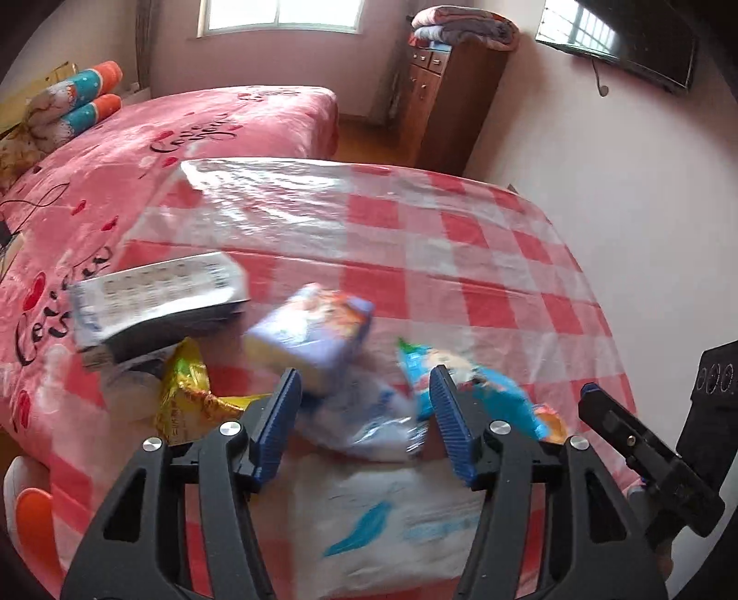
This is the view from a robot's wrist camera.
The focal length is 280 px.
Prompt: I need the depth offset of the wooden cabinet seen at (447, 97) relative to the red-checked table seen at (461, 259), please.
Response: 83cm more distance.

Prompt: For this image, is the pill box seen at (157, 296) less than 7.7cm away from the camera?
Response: no

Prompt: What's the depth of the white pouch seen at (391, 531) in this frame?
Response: Close to 11cm.

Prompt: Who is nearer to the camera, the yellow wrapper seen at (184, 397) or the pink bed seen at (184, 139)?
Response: It looks like the yellow wrapper is nearer.

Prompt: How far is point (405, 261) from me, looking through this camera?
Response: The camera is 26cm from point (405, 261).

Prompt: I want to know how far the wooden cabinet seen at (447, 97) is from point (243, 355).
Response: 151cm

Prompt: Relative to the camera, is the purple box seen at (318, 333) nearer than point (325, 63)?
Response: yes

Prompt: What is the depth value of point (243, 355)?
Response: Around 18cm.

